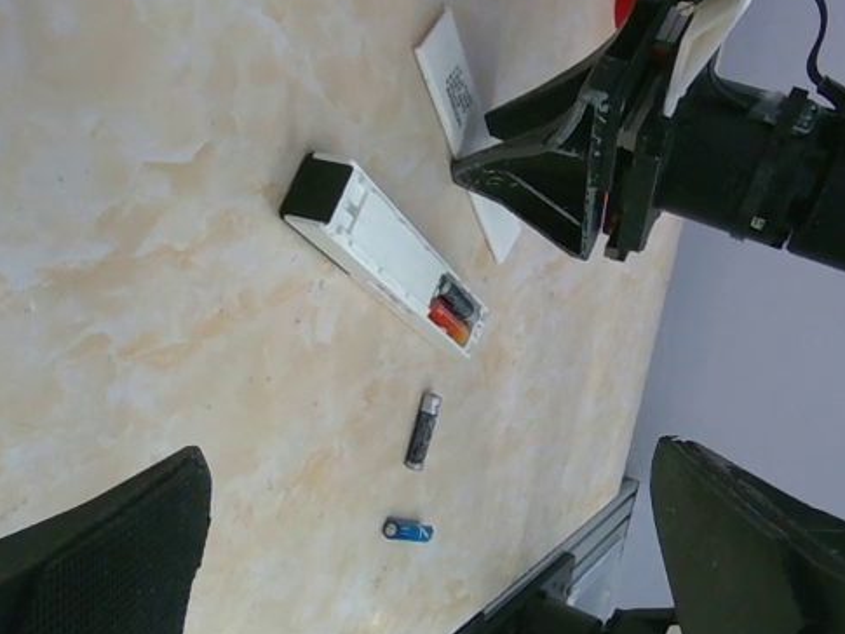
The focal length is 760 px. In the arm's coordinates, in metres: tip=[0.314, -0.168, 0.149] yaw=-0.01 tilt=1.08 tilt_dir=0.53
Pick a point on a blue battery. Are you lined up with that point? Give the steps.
Blue battery: pixel (399, 528)
Going straight down, the gripper lands at: (43, 330)
Error right in the picture ~ 0.175 m
Error up in the picture ~ -0.171 m
Picture right, in the arm's axes = (cos(yaw), sin(yaw)) = (cos(-0.01), sin(-0.01)) = (1.000, -0.010)
Picture up, in the arm's axes = (-sin(yaw), cos(yaw)) = (0.010, 1.000)
Move = error right * picture right + error up * picture up = 0.175 * (1.000, -0.010) + (-0.171) * (0.010, 1.000) = (0.173, -0.173) m
Target = tip + move = (0.314, -0.168) + (0.173, -0.173) = (0.487, -0.341) m
Length of the move = sqrt(0.173**2 + (-0.173)**2) = 0.245 m
Lined up (within 0.02 m)? 0.245 >= 0.02, so no
